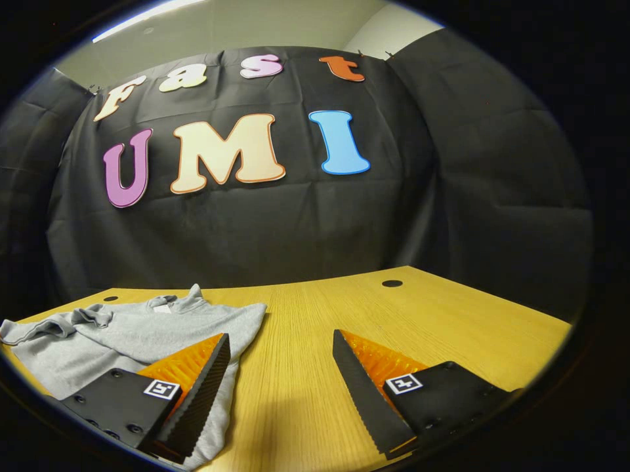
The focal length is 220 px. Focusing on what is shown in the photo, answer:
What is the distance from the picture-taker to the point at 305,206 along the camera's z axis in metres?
0.645

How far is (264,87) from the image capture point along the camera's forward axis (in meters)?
0.613

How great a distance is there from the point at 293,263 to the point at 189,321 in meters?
0.377

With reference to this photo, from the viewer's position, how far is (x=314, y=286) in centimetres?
57.2

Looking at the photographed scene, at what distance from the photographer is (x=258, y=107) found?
0.613 meters

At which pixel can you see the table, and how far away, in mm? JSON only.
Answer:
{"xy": [385, 320], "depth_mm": 328}

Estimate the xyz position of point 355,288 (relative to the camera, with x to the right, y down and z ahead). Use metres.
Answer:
(0.108, 0.152, 0.530)

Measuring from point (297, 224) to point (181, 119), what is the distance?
0.642 metres

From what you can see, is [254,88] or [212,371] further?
[254,88]

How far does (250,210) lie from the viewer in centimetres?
62.0

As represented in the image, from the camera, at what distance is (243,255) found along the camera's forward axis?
0.625m

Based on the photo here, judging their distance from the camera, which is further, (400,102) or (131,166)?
(400,102)

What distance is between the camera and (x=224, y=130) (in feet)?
1.953

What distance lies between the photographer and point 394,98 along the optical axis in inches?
27.54

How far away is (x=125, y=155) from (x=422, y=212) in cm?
118.8

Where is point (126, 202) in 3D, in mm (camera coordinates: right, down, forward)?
(-678, -150, 534)

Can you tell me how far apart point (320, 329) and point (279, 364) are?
0.373 feet

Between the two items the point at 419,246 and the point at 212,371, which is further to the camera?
the point at 419,246
